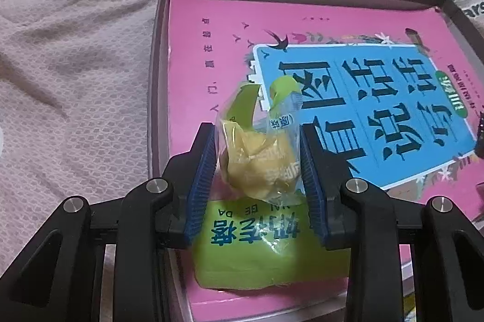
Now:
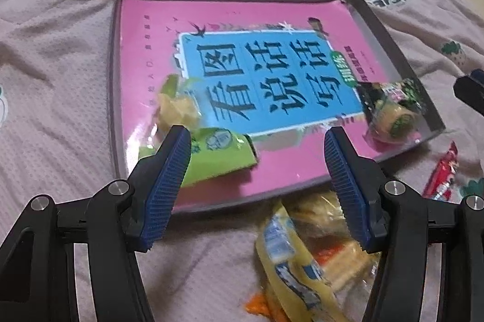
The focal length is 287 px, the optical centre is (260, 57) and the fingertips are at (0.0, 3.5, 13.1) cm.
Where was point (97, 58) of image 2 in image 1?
[131, 80]
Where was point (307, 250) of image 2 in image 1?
out of view
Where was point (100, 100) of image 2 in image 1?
[136, 144]
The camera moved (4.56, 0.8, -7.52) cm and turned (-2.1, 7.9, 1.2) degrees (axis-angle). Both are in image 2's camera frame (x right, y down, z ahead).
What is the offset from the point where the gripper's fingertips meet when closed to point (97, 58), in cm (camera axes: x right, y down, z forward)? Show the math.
Same point in image 1: (131, 80)
Lens distortion: too large to triangulate
Estimated depth ≈ 22.0 cm
Right of the camera ≈ -14.1 cm
Down from the camera ≈ 0.1 cm
From the fingertips = (right, down, depth) - fingertips = (-14.1, 0.1, 22.0) - (0.0, 3.5, 13.1) = (-14.1, -3.4, 8.9) cm
Is that point where the fingertips would close? no
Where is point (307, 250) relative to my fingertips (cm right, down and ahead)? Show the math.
Same point in image 1: out of view, so can't triangulate
Estimated depth ≈ 15.0 cm
Right of the camera ≈ 3.0 cm
Down from the camera ≈ 12.2 cm
From the fingertips = (right, down, depth) - fingertips = (3.0, 12.2, 15.0) - (0.0, 3.5, 13.1) = (3.0, 8.7, 1.9) cm
Is that point where the fingertips would close? no
